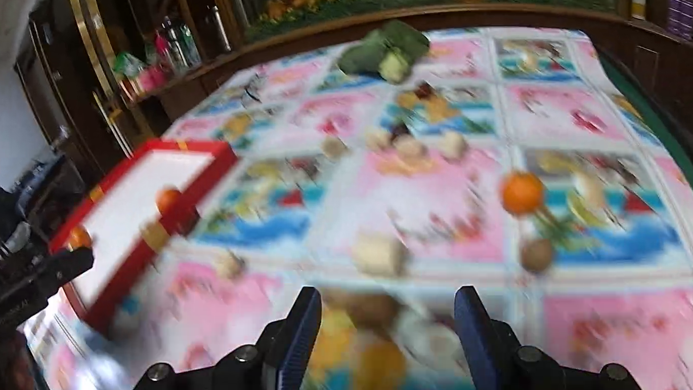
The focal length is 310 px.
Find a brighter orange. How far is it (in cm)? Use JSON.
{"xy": [522, 189], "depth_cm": 18.4}
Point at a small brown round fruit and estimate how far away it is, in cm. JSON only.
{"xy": [536, 256], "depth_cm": 15.6}
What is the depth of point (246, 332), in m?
0.171
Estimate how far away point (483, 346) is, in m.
0.080
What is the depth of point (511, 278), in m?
0.166
